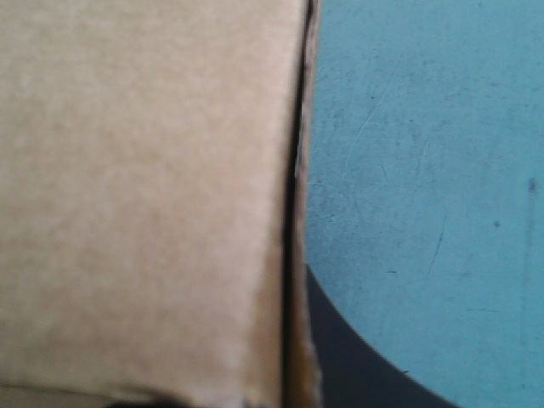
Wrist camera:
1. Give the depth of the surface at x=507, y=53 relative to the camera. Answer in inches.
12.0
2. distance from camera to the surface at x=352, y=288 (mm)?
252
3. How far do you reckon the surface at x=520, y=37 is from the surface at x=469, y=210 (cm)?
14.1
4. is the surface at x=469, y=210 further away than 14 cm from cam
Yes.
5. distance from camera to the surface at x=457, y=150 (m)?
0.283
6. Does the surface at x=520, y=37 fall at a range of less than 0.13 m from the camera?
No.
